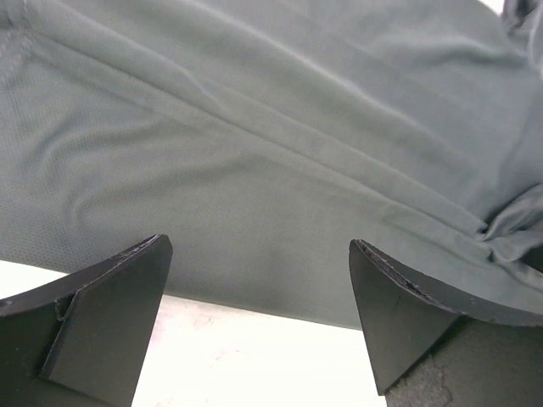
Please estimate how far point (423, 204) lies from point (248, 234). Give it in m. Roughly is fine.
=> 0.15
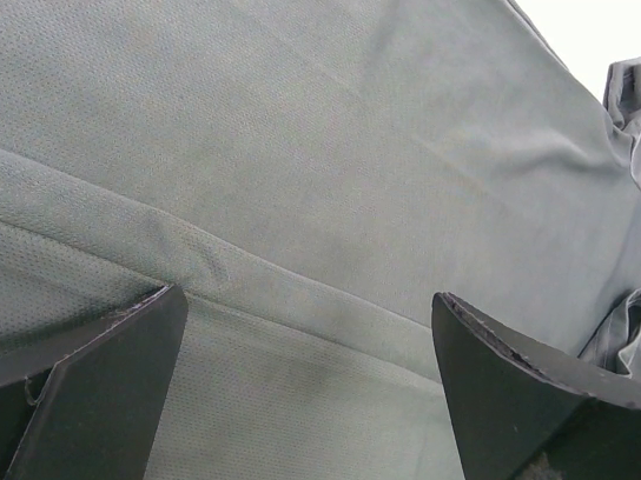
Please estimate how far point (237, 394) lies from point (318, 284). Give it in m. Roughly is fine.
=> 0.05
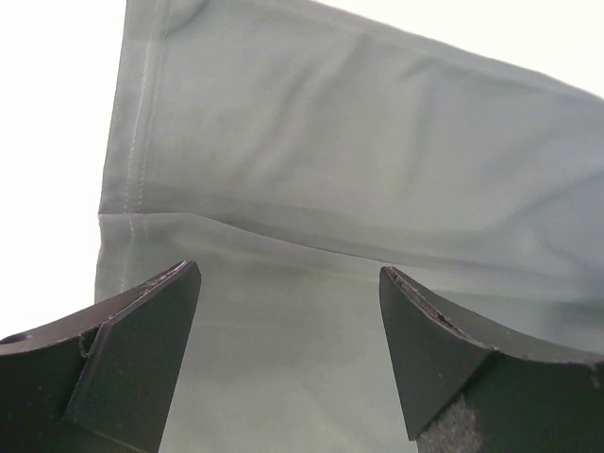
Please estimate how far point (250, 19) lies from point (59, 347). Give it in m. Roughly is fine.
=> 0.19
